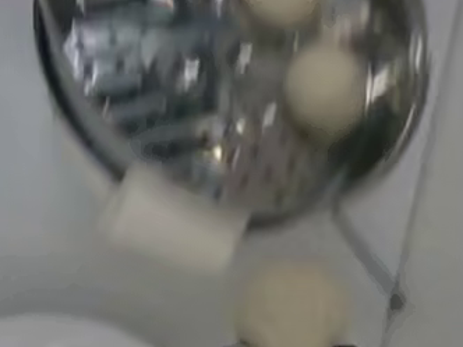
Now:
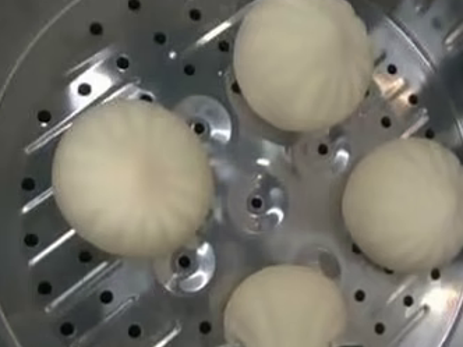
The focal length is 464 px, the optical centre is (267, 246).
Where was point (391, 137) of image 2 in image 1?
[325, 40]
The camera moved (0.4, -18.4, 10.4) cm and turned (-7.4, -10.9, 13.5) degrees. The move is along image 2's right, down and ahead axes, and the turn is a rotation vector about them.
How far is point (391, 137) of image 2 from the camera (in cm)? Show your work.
In image 1: (325, 40)
Lens distortion: small
With the camera's turn undone = (325, 40) rotated by (7.4, 10.9, -13.5) degrees = (361, -65)
Disparity in y = -65 − 137 = -202 px
Pixels from centre = -65 − 246 = -311 px
Depth = (focal length × move down − pixels from centre × move ahead) / disparity = (464 × (-18.4) − (-311) × 10.4) / (-202) = (-8537.6 − (-3234.4)) / (-202) = -5303.2 / (-202) = 26.3 cm
